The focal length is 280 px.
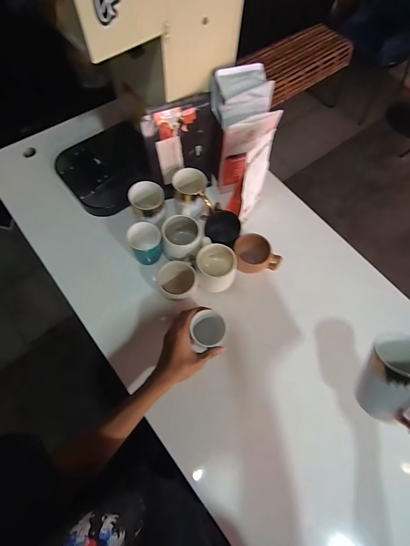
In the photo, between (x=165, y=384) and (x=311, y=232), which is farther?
(x=311, y=232)

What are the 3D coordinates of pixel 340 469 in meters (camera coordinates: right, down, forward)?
(0.239, 0.347, 0.462)

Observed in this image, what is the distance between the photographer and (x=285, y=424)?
48.6cm

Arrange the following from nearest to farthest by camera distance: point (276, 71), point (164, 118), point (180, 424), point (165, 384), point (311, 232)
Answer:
point (165, 384) → point (180, 424) → point (164, 118) → point (311, 232) → point (276, 71)

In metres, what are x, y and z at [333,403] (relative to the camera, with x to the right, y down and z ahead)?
(0.240, 0.244, 0.498)

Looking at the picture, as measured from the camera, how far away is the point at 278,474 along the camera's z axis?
1.502ft

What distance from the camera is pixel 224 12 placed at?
1.575ft

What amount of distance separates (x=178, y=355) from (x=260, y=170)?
40.7 cm

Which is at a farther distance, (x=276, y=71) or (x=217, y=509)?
(x=276, y=71)

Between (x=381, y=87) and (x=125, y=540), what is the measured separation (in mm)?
2536

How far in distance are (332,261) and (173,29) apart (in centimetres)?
53.6

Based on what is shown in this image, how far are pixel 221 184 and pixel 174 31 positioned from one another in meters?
0.292

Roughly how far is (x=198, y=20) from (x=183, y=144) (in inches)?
7.47

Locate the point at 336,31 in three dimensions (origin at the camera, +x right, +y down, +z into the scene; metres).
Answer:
(0.834, -1.523, 1.849)

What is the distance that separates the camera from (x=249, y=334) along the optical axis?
0.542 m

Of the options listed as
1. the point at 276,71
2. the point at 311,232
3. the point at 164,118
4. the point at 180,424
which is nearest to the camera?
the point at 180,424

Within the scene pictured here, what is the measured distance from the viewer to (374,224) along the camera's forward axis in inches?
68.77

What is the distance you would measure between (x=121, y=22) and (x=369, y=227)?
1.771 metres

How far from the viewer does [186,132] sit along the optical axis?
575 mm

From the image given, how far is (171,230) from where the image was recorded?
630 millimetres

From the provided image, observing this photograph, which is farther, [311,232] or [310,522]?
[311,232]

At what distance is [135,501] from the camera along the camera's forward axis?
0.916 feet

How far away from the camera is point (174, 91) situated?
522mm
